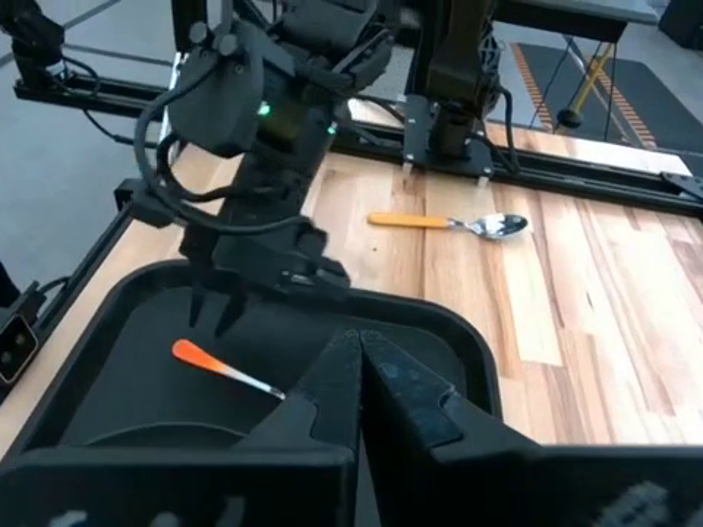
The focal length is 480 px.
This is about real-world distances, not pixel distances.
What distance separates the spot at x=470, y=152 from the spot at x=9, y=403? No need to be exact. Write numbers in words. Sixty-one centimetres
Given the spot at x=91, y=352 and the spot at x=202, y=293, return the one closer to the camera. The spot at x=91, y=352
So which is further, the spot at x=470, y=152 or the spot at x=90, y=368? The spot at x=470, y=152
Compared to the spot at x=9, y=403, how much farther from the lens is the spot at x=503, y=154? No need to be exact. Write numbers in words. Thirty-six centimetres
What is the depth value of the spot at x=640, y=341? No need to be exact. Write numbers in words. Fifty centimetres
